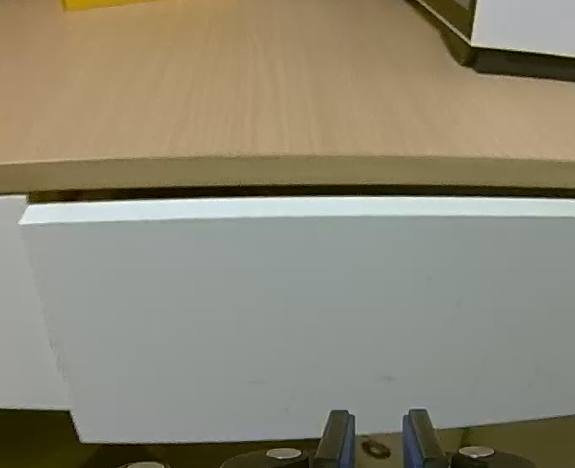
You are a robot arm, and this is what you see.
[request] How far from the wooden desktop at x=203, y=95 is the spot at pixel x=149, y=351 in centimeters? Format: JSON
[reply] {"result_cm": 14.6}
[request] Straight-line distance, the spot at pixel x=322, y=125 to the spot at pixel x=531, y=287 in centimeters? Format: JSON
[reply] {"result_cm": 13.7}
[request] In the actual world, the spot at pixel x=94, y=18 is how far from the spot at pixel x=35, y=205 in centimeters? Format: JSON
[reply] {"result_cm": 30.6}
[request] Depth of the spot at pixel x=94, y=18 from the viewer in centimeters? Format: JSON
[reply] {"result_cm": 52.9}
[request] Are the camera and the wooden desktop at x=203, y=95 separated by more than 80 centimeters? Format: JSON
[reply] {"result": false}
